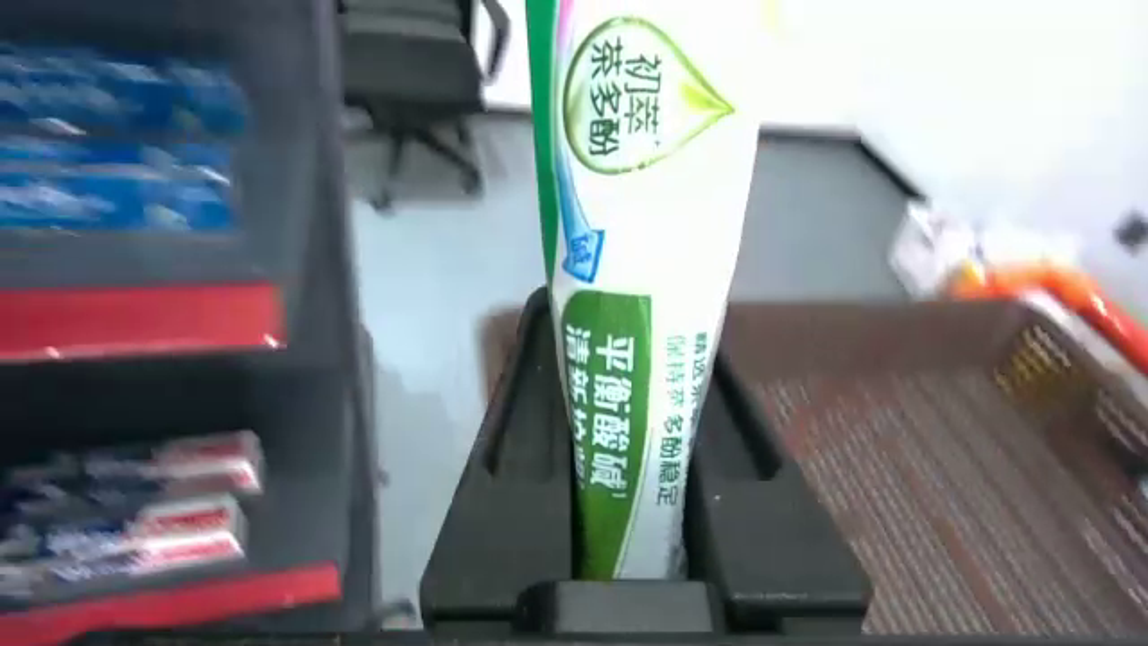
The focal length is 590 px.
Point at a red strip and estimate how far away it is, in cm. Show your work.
Location: (61, 323)
Opposite edges: (139, 288), (141, 353)
Apparent size = √((141 - 139)² + (353 - 288)²) = 65 px
Actual size ≈ 4.2 cm
Depth = focal length × actual size / apparent size = 590 × 4.2 / 65 = 38.1 cm
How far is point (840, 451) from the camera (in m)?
0.506
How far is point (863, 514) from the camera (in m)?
0.468
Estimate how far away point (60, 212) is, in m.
0.362
